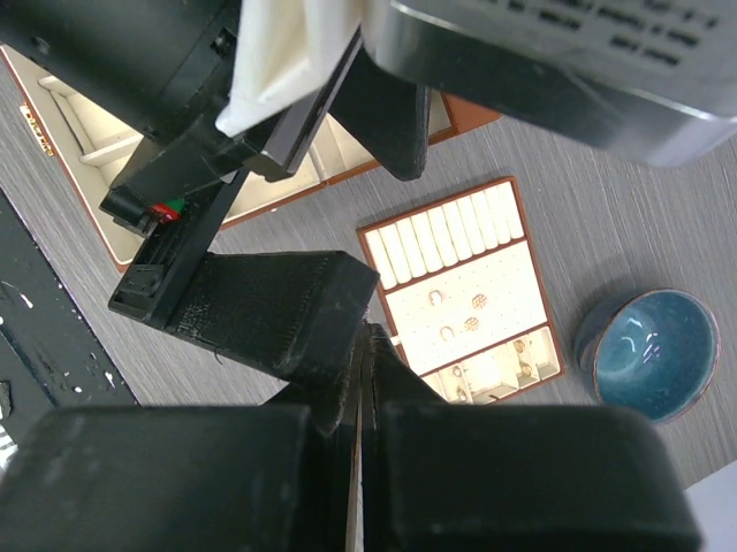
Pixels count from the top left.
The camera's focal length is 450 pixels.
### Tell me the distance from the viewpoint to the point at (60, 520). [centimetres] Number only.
2.9

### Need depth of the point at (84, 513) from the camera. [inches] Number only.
1.2

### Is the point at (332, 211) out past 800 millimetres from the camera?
No.

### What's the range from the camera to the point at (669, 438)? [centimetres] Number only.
53.5

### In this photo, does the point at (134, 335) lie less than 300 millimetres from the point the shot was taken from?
No.

